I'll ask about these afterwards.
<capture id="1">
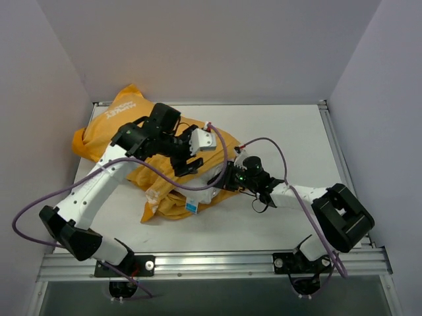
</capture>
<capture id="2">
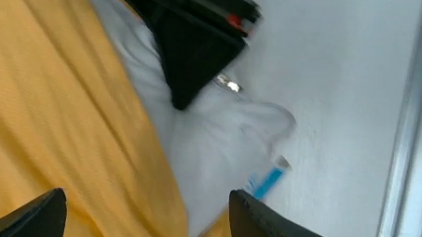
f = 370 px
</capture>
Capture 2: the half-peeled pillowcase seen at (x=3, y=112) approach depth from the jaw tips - 10.8 centimetres.
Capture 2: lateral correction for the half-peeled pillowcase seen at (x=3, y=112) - Left.
